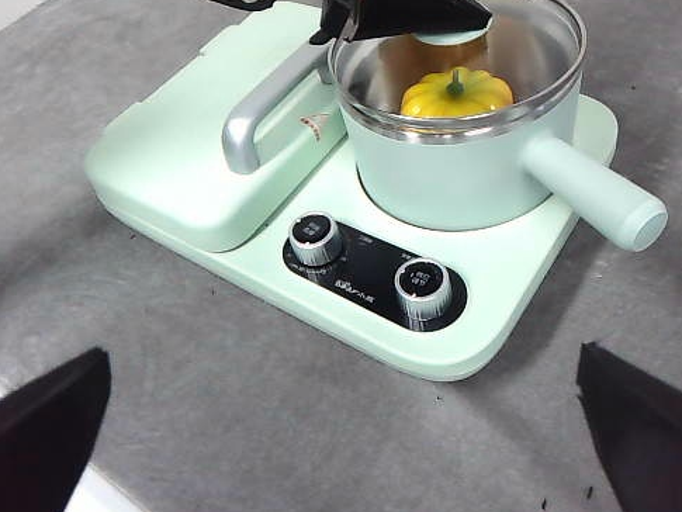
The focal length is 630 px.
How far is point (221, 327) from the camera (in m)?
0.475
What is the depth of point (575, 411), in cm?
38.2
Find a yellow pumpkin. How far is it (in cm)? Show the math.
Location: (454, 93)
Edges: (404, 96), (509, 87)
Size in the image = sqrt((509 - 404)**2 + (96 - 87)**2) = 105 px
Real size ~ 7.1 cm
Distance = focal length * real size / size in the image = 630 * 7.1 / 105 = 42.6 cm
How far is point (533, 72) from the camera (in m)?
0.419
